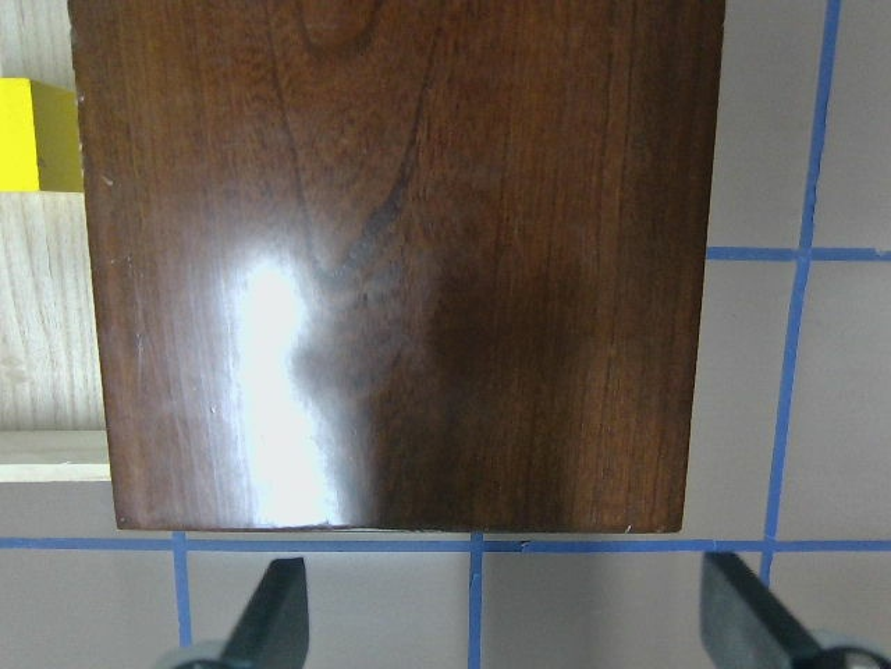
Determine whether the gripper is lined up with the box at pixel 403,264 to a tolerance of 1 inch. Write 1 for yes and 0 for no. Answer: 0
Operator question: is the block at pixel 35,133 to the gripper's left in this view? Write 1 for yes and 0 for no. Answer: 1
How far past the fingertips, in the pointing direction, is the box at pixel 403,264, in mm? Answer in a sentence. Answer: The approach depth from the fingertips to the box at pixel 403,264 is about 119 millimetres.
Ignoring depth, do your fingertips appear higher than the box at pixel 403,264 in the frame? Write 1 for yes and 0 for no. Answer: 0.
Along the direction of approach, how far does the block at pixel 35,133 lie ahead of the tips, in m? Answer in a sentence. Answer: Counting only the direction the gripper points, the block at pixel 35,133 is ahead of the jaw tips by 0.149 metres.
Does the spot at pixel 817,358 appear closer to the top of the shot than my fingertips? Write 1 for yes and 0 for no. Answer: 1.
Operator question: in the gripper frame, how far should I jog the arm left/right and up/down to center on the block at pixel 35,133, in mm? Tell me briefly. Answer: Shift 203 millimetres to the left and 135 millimetres up.
